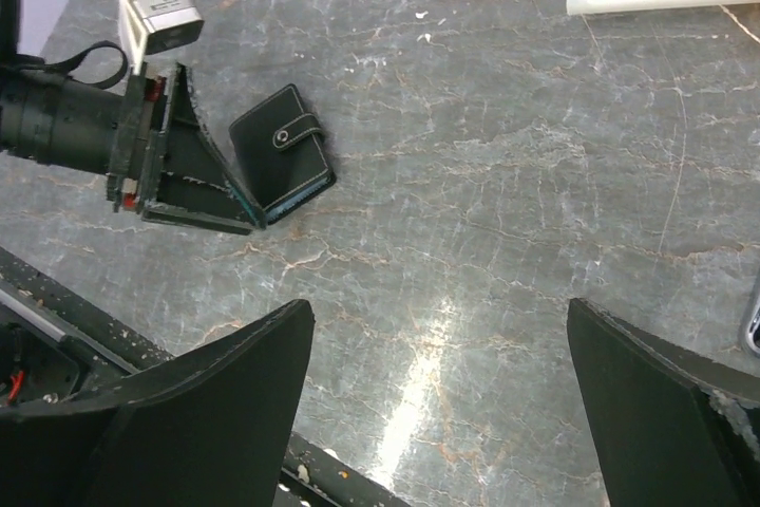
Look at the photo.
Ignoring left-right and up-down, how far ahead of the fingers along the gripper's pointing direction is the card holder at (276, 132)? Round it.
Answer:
24 cm
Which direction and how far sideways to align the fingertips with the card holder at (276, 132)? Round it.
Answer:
14 cm left
